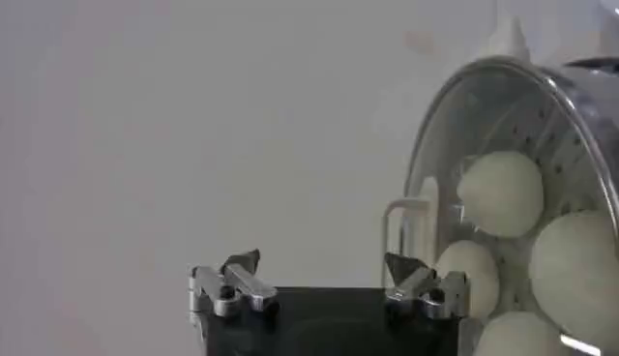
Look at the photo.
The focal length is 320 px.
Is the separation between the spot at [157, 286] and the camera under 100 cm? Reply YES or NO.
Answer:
YES
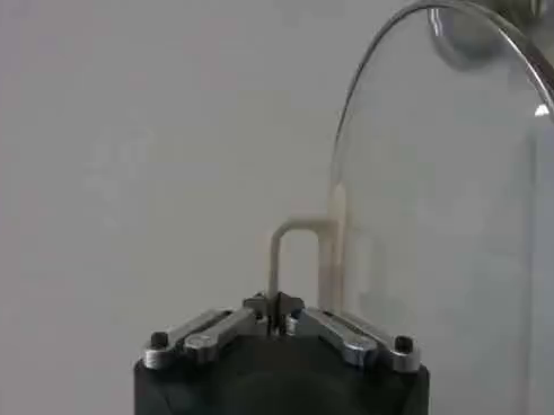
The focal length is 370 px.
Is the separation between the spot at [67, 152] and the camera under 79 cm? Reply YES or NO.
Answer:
YES
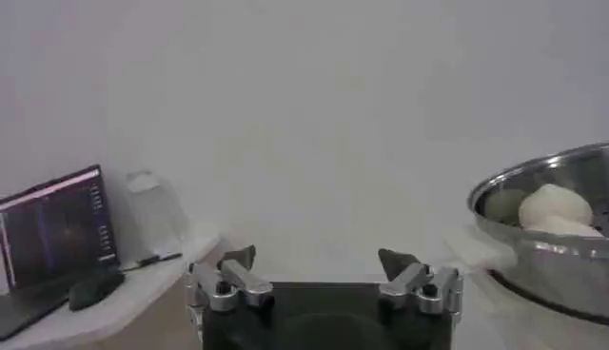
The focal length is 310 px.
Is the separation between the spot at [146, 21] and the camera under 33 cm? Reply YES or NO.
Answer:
NO
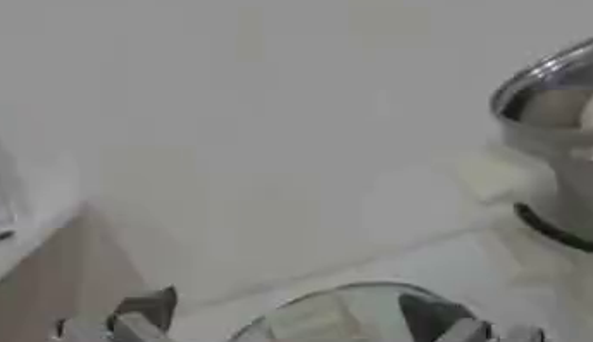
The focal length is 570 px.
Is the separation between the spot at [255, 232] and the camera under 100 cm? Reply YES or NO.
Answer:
YES
